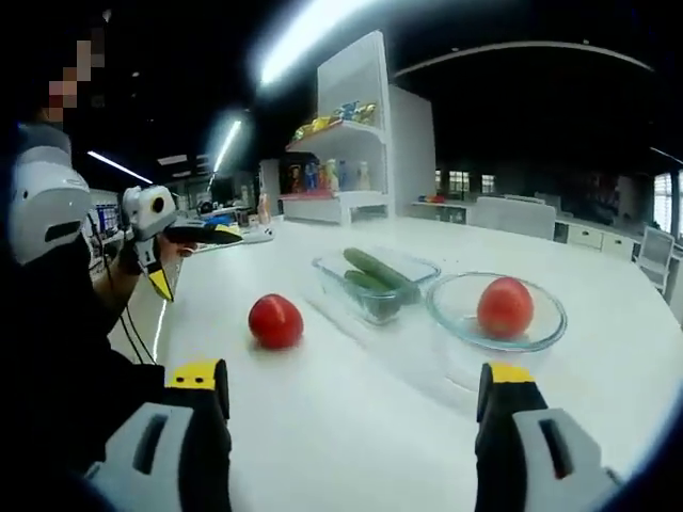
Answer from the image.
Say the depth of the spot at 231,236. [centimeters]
32.1
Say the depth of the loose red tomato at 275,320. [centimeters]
23.2
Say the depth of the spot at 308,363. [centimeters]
22.6
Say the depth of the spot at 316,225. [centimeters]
117.1
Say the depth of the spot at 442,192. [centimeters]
369.6
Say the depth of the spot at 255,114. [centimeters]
368.0
